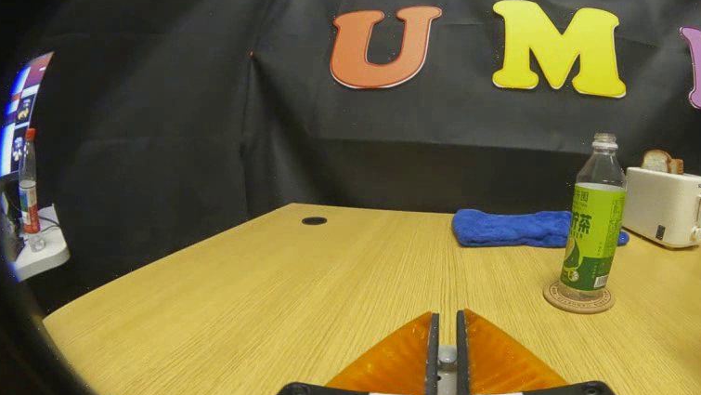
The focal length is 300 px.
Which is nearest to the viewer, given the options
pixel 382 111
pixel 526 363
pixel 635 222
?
pixel 526 363

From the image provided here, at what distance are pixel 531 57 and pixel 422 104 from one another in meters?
0.301

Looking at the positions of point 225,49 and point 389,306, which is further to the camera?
point 225,49

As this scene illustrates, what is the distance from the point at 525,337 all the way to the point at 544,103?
586 millimetres

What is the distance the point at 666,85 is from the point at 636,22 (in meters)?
0.223

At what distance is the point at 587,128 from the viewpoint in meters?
0.494

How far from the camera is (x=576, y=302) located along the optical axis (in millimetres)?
229

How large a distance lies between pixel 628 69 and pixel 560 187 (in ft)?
1.329

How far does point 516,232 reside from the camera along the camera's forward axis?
43.9cm

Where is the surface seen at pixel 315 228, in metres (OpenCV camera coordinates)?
(-0.074, 0.069, 0.598)

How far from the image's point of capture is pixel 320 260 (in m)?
0.430

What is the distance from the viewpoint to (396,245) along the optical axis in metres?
0.481

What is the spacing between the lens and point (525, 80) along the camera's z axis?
0.547 m

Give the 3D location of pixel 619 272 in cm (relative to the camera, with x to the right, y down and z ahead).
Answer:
(35.7, 12.5, 26.9)

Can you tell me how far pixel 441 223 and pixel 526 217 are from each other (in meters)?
0.180

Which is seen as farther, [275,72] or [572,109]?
[275,72]

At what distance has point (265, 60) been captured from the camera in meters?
0.838

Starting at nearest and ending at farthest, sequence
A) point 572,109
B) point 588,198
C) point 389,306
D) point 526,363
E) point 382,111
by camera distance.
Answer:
1. point 526,363
2. point 588,198
3. point 389,306
4. point 572,109
5. point 382,111

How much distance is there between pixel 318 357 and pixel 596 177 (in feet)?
1.044

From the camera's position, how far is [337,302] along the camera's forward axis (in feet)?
1.009

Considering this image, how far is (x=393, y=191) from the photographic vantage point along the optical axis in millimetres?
726

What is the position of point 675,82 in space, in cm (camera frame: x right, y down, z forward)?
(78.2, -35.9, 34.5)

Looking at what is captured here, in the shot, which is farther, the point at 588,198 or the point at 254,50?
the point at 254,50
